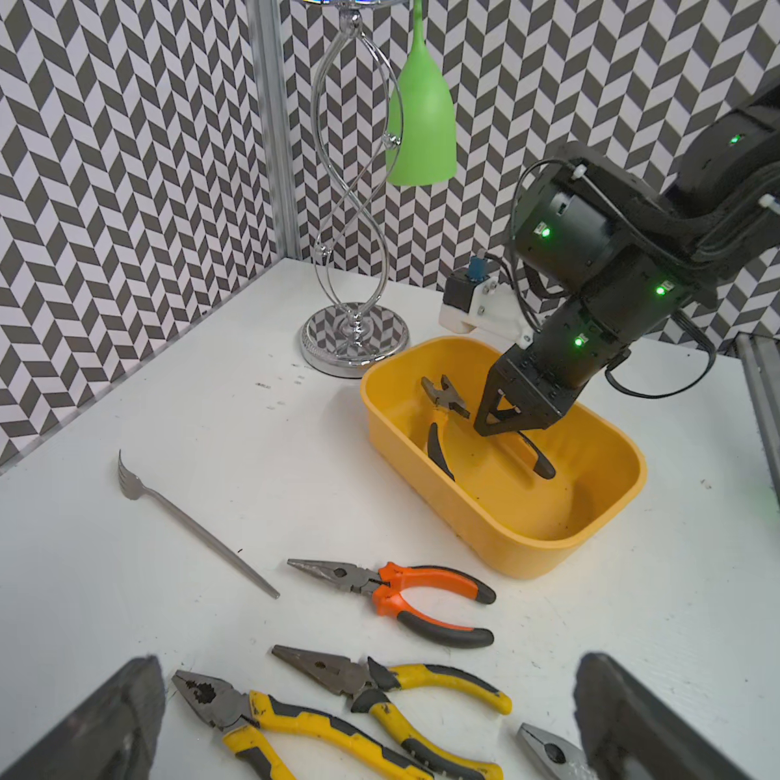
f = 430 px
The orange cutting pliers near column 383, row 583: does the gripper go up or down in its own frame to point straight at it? In the gripper frame, the vertical direction toward the orange cutting pliers near column 383, row 583 is down.
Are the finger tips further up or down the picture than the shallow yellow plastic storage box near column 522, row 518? In the picture, the finger tips appear further down.
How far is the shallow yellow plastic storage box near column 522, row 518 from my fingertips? The fingertips are 34cm from the shallow yellow plastic storage box near column 522, row 518.
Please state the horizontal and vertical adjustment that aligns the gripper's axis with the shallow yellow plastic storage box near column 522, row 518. The in-plane displacement from the gripper axis to the shallow yellow plastic storage box near column 522, row 518 amounts to 16cm right and 16cm down.
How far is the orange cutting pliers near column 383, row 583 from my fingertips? The fingertips are 25cm from the orange cutting pliers near column 383, row 583.
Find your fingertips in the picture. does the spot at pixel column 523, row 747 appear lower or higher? In the picture, the spot at pixel column 523, row 747 appears lower than the fingertips.
